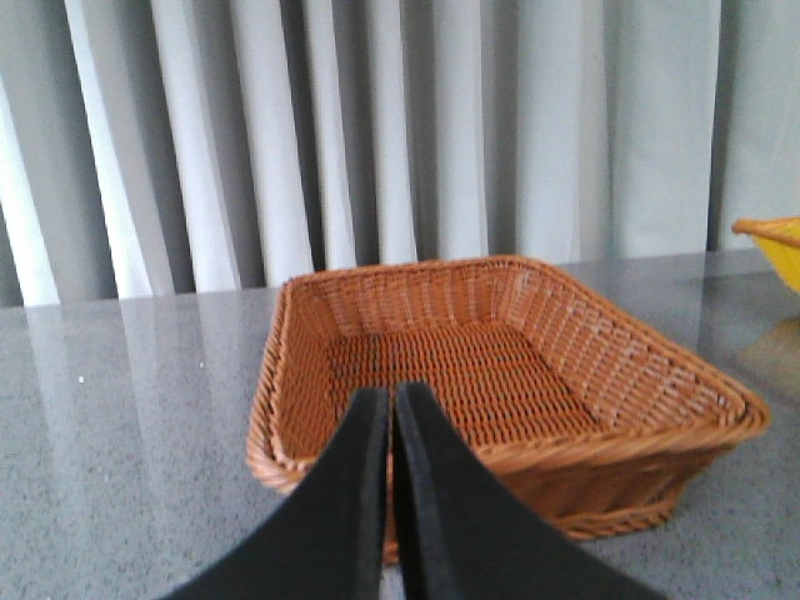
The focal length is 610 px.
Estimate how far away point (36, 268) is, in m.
0.722
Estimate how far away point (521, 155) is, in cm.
75.4
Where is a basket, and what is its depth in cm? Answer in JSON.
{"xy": [593, 415], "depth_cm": 39.4}
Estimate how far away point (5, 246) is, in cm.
72.8
